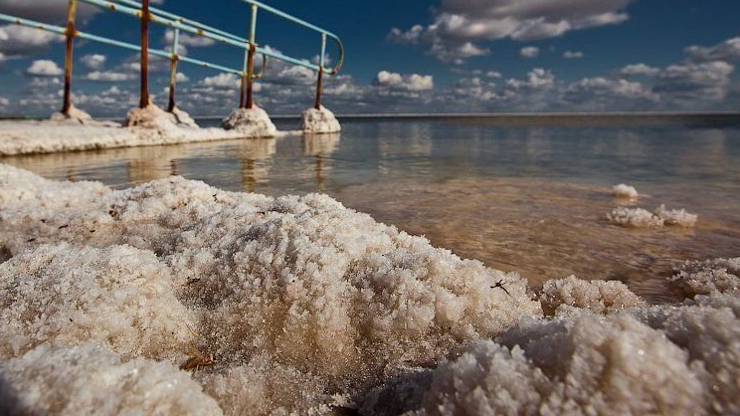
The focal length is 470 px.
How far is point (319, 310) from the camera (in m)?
0.669
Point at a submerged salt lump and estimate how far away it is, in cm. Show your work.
Pixel: (587, 296)
Edge pixels: (541, 294), (645, 302)
Span in the image = sqrt((645 - 541)**2 + (302 - 294)**2) = 104 px
Real span ~ 16.5 cm
Distance from the camera = focal length * real span / span in the image = 470 * 16.5 / 104 = 74.6 cm
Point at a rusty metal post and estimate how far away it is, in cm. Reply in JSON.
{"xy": [144, 32], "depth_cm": 266.8}
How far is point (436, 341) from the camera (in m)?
0.646
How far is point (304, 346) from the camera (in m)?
0.649
